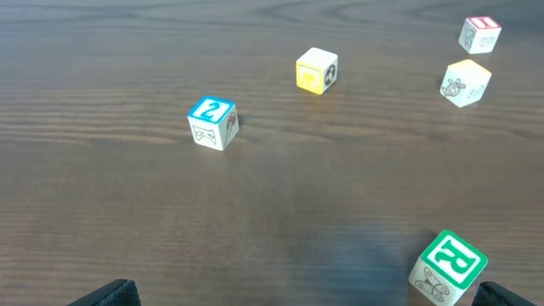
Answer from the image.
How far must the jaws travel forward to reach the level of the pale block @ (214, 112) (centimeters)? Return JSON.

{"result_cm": 21.0}

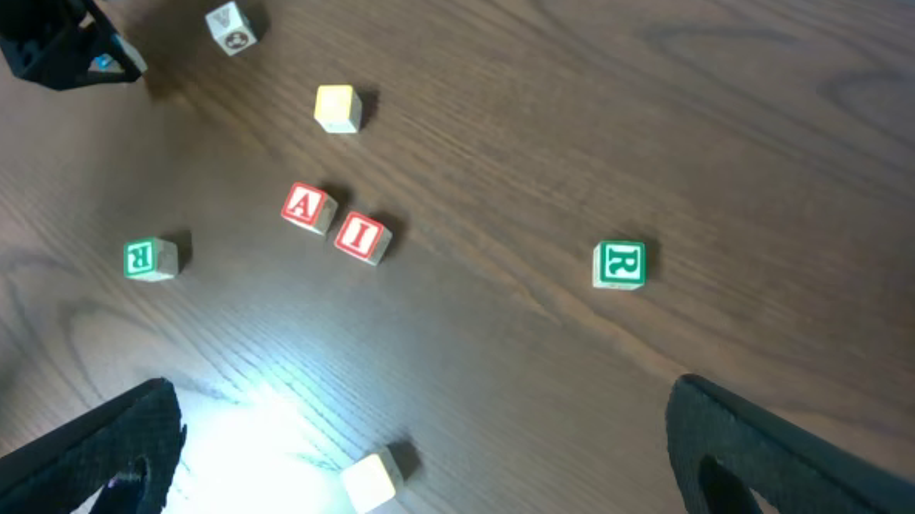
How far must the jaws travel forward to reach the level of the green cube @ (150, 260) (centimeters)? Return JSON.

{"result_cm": 29.3}

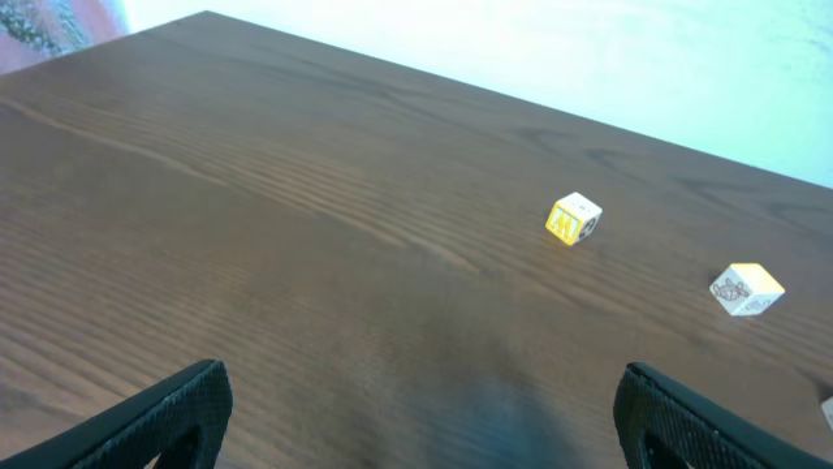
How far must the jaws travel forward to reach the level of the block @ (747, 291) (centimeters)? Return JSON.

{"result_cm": 19.9}

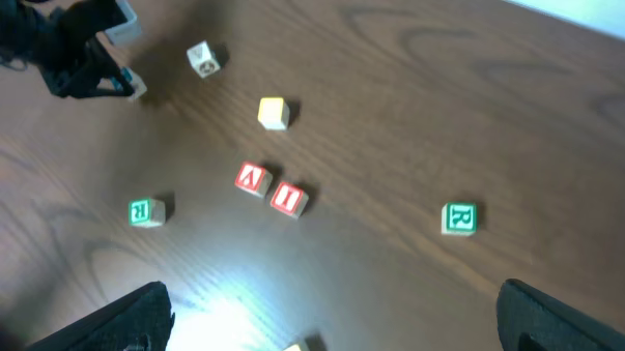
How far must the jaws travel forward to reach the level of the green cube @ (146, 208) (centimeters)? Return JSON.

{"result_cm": 29.2}

